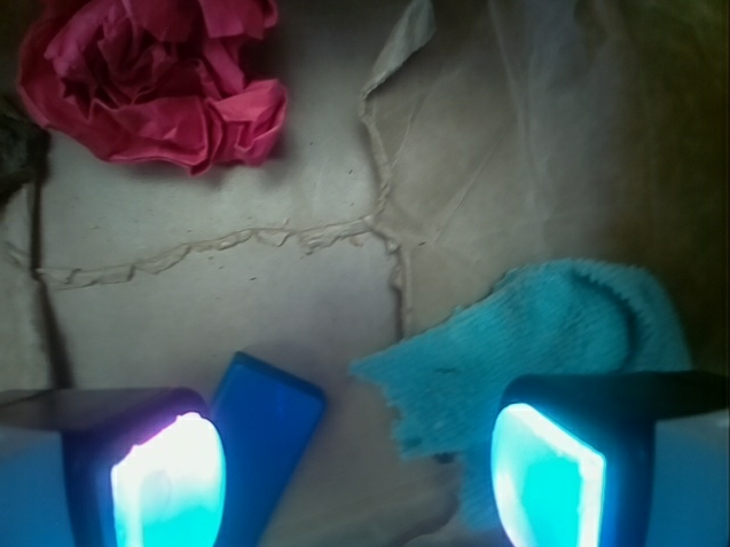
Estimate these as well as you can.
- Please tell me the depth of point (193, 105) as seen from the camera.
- Estimated at 3.6 in.
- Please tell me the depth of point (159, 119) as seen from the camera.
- Estimated at 3.4 in.
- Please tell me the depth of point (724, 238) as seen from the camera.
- Estimated at 3.9 in.
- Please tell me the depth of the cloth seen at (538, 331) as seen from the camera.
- Estimated at 4.4 in.
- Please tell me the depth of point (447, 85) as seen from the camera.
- Estimated at 4.9 in.
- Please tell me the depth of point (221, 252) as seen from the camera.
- Estimated at 4.6 in.
